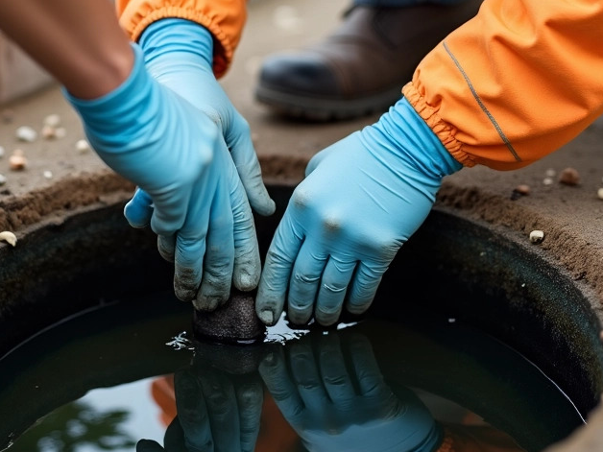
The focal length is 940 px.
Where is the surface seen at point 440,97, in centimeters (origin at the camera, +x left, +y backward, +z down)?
(-18, -121, -16)

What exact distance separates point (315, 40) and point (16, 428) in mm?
1123

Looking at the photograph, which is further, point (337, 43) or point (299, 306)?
point (337, 43)

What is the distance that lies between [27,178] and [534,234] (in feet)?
2.48

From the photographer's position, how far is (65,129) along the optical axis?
1.61m

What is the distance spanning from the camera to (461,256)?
1.43 m

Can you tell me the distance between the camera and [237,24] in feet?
4.73

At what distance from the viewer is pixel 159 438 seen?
1.21 m

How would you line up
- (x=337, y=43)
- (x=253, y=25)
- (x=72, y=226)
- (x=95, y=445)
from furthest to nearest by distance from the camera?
(x=253, y=25) > (x=337, y=43) > (x=72, y=226) > (x=95, y=445)

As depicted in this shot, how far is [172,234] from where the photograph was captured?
120 cm

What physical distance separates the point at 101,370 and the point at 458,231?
568mm

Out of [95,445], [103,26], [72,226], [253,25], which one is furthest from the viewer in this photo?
[253,25]

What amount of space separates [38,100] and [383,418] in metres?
0.93

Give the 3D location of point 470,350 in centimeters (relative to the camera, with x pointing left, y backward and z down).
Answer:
(-25, -142, 19)

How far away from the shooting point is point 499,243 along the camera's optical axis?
1.37 m

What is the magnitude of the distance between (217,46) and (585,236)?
60 cm

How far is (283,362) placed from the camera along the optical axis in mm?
1338

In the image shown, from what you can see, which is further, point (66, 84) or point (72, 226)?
point (72, 226)

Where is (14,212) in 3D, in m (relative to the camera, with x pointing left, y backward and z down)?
(0.42, -1.34, -0.02)

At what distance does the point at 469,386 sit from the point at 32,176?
72cm

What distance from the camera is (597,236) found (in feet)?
4.18

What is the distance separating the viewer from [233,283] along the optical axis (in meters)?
1.30
